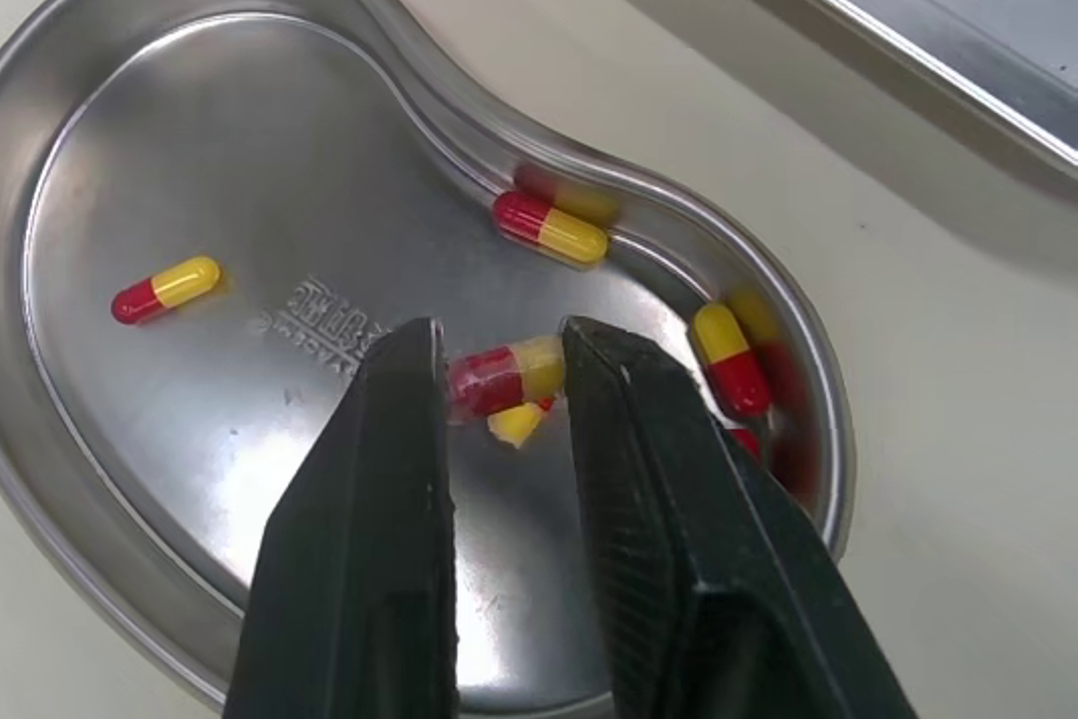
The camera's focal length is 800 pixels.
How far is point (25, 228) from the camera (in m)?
0.17
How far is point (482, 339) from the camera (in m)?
0.15
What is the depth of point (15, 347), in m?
0.16
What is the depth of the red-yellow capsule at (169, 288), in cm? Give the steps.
Actual span ≈ 2.3 cm
Edge pixels: (113, 315), (218, 266)
Span in pixels = √((218 - 113)² + (315 - 266)²) = 116 px
Distance from the camera = focal length · actual span / span in pixels = 800 · 2.3 / 116 = 15.9 cm
